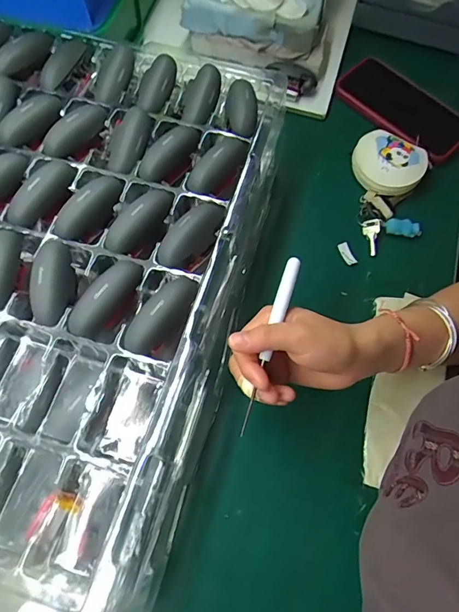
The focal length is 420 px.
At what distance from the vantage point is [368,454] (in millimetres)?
380

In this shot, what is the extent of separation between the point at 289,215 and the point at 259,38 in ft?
0.71

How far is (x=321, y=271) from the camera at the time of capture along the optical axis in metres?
0.45

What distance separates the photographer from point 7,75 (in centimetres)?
39.1

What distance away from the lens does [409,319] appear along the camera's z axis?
0.36 meters

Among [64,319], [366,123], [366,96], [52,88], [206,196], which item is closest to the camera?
[64,319]

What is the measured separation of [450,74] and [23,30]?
0.57m

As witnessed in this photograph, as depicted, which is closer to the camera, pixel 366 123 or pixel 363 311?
pixel 363 311

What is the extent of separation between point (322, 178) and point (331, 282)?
0.13 m

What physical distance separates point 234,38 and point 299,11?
92mm

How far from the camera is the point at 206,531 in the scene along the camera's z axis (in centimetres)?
39.1

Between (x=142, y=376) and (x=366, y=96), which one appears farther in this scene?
(x=366, y=96)

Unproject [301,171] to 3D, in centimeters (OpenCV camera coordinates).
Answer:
(8.4, -15.6, 48.9)

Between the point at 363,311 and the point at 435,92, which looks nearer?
the point at 363,311

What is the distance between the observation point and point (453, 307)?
375 millimetres

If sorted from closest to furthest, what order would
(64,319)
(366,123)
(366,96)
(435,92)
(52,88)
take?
(64,319)
(52,88)
(366,123)
(366,96)
(435,92)

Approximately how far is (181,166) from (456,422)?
0.30 metres

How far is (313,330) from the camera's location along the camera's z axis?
30.9cm

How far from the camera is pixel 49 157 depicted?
358mm

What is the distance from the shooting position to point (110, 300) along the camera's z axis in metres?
0.32

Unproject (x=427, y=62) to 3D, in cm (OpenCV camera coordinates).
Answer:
(26.6, -32.7, 56.5)

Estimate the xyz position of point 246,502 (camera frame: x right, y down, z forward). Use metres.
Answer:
(0.016, 0.186, 0.398)

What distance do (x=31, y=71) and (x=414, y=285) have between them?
437 millimetres
